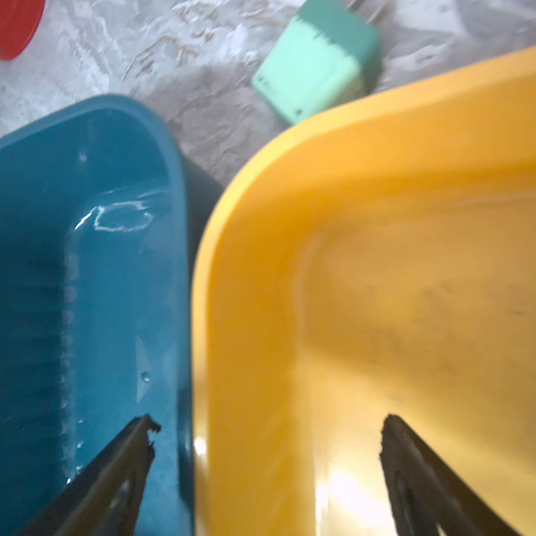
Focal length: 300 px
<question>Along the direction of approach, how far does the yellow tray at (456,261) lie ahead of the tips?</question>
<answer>Still 0.050 m.</answer>
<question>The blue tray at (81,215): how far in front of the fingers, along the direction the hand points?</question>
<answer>Something like 0.135 m.</answer>
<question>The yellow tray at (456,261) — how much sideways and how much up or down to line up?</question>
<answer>Approximately 0.075 m to the right and 0.034 m up.</answer>
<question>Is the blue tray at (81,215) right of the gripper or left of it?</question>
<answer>Should be left.</answer>
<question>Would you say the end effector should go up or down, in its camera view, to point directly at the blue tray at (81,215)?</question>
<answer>Head up to aim at the blue tray at (81,215).</answer>
